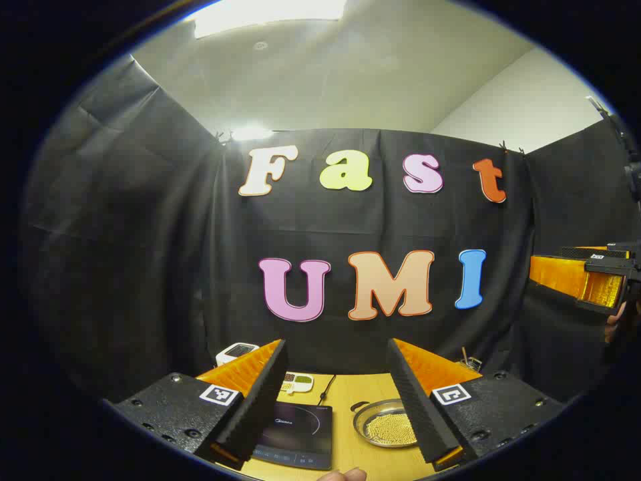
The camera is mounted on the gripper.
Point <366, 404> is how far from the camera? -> 51.5 cm
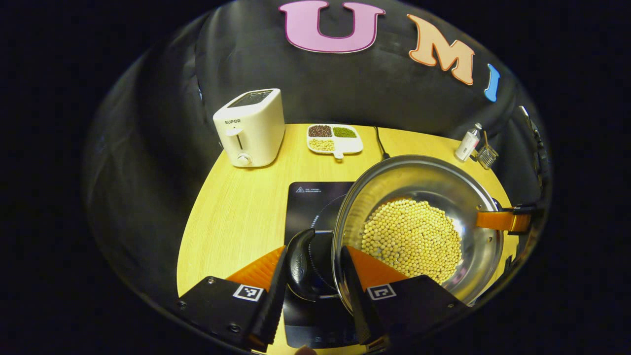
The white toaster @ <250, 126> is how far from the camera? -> 26.7 cm
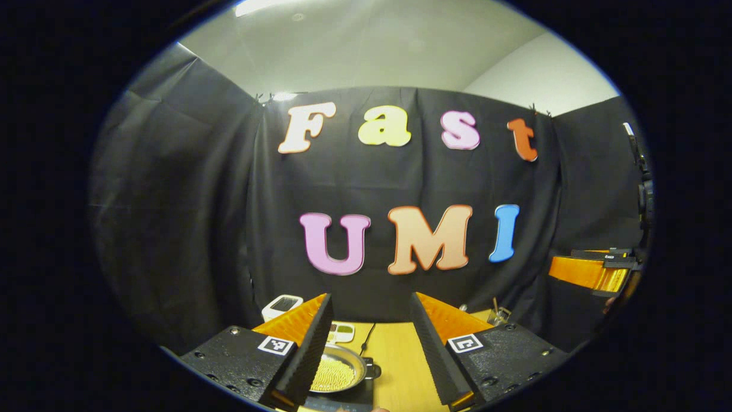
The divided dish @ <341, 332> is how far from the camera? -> 64.5 cm
